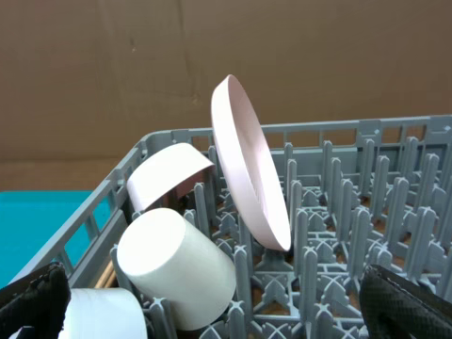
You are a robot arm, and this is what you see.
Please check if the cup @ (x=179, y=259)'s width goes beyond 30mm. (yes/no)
yes
